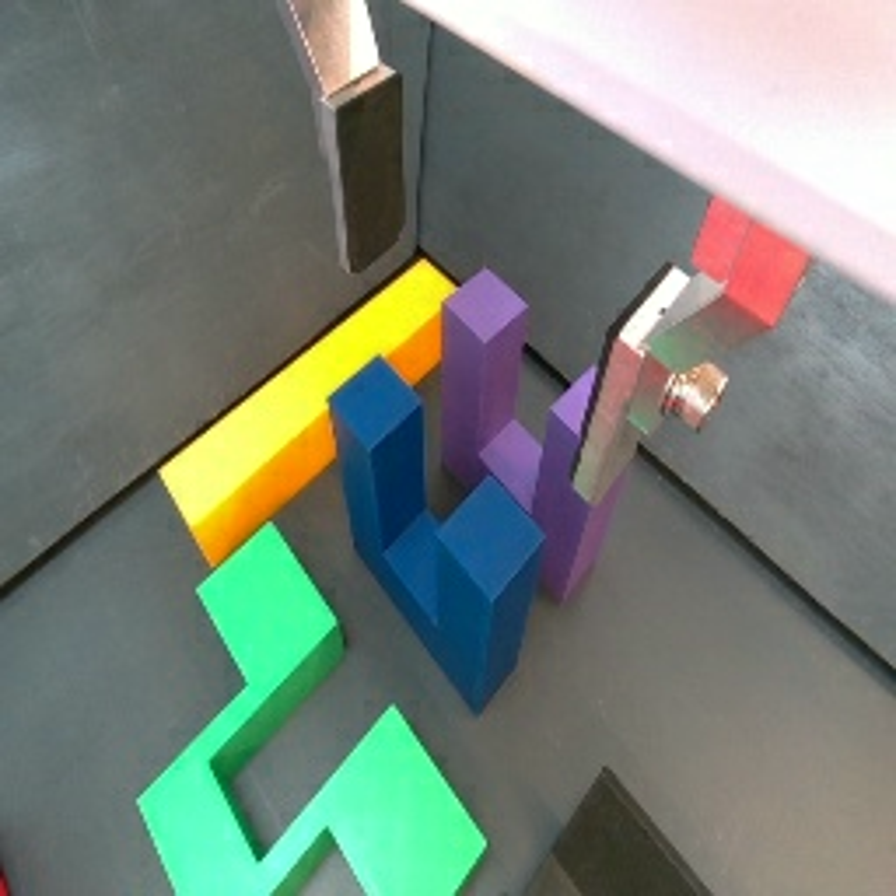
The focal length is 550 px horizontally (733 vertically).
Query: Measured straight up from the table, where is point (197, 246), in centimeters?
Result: Relative to the table, the height of point (197, 246) is 6.4 centimetres.
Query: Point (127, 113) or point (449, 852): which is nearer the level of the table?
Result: Of point (127, 113) and point (449, 852), point (449, 852) is lower.
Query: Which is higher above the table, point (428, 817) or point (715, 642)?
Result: Of point (428, 817) and point (715, 642), point (428, 817) is higher.
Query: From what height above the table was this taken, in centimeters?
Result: The camera is 28.1 centimetres above the table.
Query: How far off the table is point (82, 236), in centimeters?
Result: Point (82, 236) is 8.8 centimetres above the table.
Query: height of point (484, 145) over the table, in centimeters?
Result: Measured up from the table, point (484, 145) is at 6.3 centimetres.
